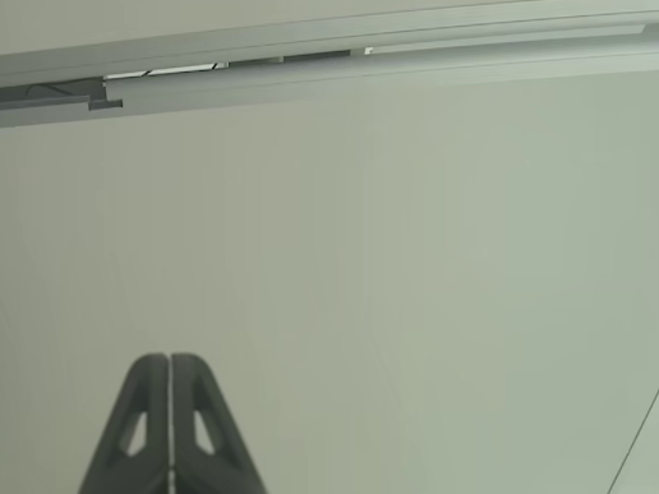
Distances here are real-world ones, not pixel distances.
Measure the spot at pixel column 492, row 443 to the spot at pixel column 206, row 319, straight line. A rough figure will do. Say it as you would aloud.
Answer:
Fifty-one centimetres
Between the spot at pixel column 492, row 443 and the spot at pixel column 206, row 319, which is further from where the shot was taken?
Answer:
The spot at pixel column 492, row 443
How far back from the lens is the spot at pixel column 510, row 229? A rough figure will do. Say it as you would aloud.
Answer:
Eighty-three centimetres
Roughly how far is the spot at pixel column 510, row 229 from the spot at pixel column 405, row 453 in the actual scene? A rough figure will do. Say it as you would aloud.
Answer:
Thirty-nine centimetres
which of the spot at pixel column 302, row 36 and the spot at pixel column 355, row 321 does the camera see from farther away
Answer:
The spot at pixel column 355, row 321
what is distance of the spot at pixel column 30, row 106 to the camera
A rough figure will do. Say it as you would aloud.
Answer:
Sixty centimetres
